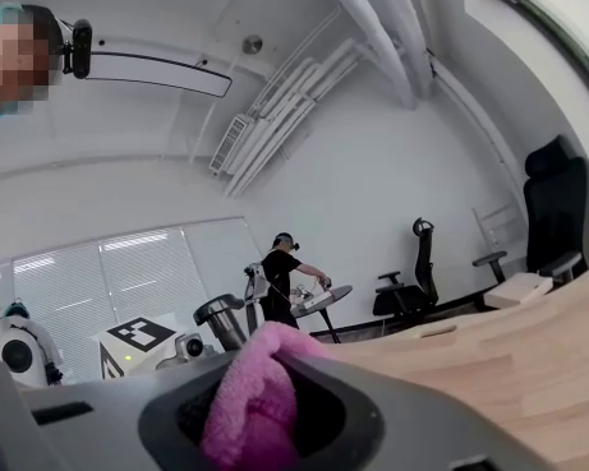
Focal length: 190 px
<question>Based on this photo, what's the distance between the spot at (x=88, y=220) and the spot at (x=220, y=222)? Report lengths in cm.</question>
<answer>Approx. 179.0 cm.</answer>
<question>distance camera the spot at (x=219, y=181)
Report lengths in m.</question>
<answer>Approx. 3.107 m.</answer>
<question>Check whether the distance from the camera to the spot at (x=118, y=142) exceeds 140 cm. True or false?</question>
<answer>True.</answer>
